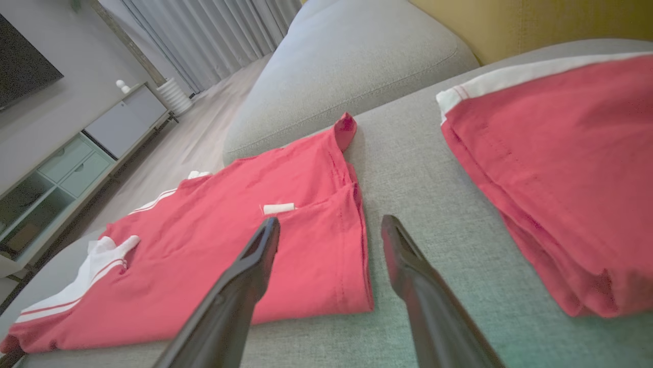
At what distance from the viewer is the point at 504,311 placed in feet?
0.38

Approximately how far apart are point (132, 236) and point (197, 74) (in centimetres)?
389.0

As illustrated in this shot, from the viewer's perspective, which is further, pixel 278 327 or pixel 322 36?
pixel 322 36

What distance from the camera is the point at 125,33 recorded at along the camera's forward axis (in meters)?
2.54

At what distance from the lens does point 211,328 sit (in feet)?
0.20

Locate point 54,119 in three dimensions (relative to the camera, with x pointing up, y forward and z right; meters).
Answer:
(0.693, 1.929, -2.221)

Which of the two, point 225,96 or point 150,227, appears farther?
point 225,96

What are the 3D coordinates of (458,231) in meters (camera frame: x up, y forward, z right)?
(-0.016, 0.148, 0.078)

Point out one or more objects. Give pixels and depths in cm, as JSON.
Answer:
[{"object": "label", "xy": [279, 207], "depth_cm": 20.4}, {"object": "shirt", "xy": [204, 245], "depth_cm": 22.9}, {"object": "wooden floor", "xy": [194, 143], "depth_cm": 194.6}]

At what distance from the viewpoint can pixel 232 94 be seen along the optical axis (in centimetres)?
249.8

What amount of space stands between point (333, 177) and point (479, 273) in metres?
0.13

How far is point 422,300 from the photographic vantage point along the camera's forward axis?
0.07m

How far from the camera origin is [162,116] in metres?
2.58

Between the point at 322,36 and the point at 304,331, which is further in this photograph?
the point at 322,36

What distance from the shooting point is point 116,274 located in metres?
0.25

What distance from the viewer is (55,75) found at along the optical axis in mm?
1946

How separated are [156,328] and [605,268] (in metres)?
0.27

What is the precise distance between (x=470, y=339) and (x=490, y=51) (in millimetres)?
500
